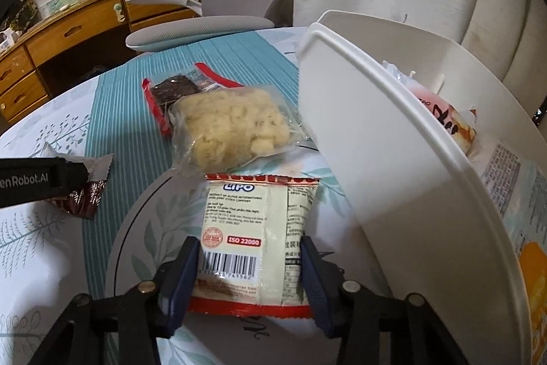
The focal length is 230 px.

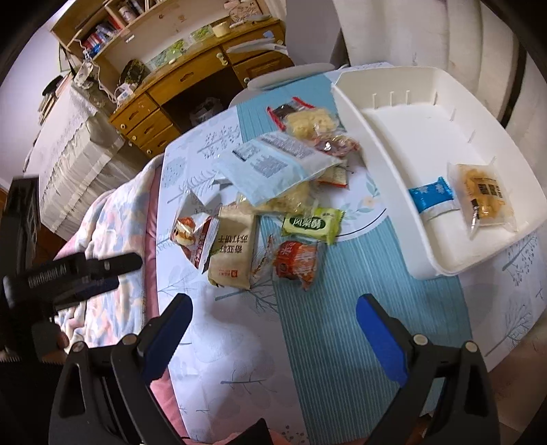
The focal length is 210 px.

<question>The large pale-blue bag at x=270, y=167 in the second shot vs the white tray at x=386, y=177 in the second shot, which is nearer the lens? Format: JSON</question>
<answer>{"value": "white tray"}</answer>
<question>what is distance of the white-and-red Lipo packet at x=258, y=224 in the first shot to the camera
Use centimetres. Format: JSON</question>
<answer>{"value_cm": 11.8}</answer>
